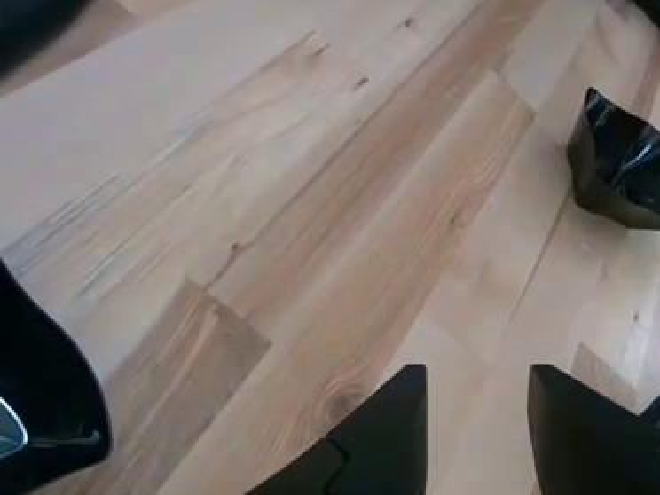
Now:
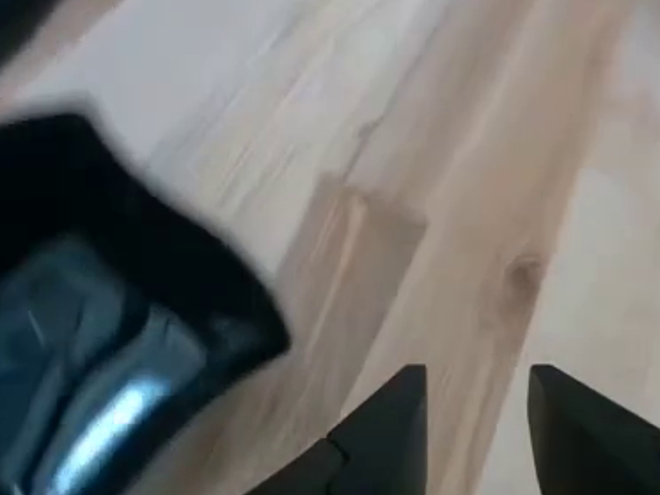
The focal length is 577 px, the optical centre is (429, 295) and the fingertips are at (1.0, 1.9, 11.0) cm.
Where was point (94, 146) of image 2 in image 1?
out of view
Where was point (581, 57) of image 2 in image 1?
[444, 216]
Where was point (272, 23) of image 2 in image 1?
[179, 131]
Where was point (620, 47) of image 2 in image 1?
[480, 213]
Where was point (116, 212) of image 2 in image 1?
out of view
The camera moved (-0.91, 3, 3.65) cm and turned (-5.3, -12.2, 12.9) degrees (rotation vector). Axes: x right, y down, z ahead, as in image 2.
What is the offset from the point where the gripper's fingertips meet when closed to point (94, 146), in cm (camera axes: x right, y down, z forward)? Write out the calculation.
Same point in image 1: out of view, so can't triangulate
Depth by eye ≈ 14.6 cm
Right of the camera = (x - centre x) × depth / focal length = (94 - 429) × 14.6 / 577 = -8.5 cm
Down from the camera = (y - centre y) × depth / focal length = (146 - 295) × 14.6 / 577 = -3.8 cm
From the fingertips = (right, down, depth) - fingertips = (-8.5, -3.8, 14.6) - (1.0, 1.9, 11.0) = (-9.5, -5.7, 3.6) cm
Between the fingers? no
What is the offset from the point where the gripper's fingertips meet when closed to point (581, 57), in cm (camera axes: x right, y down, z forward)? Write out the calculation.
Same point in image 1: (444, 216)
Lens distortion: small
Corrected for the turn = (444, 216) rotated by (5.3, 12.2, -12.9) degrees = (545, 143)
Shift in y = 143 - 57 = 86 px
Pixels from centre = 143 - 295 = -152 px
Depth = (focal length × move down - pixels from centre × move ahead) / shift = (577 × 3 - (-152) × 3.65) / 86 = (1731 - (-554.8)) / 86 = 2285.8 / 86 = 26.6 cm
Right of the camera = (x - centre x) × depth / focal length = (581 - 429) × 26.6 / 577 = 7.0 cm
Down from the camera = (y - centre y) × depth / focal length = (57 - 295) × 26.6 / 577 = -11.0 cm
From the fingertips = (right, down, depth) - fingertips = (7.0, -11.0, 26.6) - (1.0, 1.9, 11.0) = (6.0, -12.9, 15.6) cm
Between the fingers? no
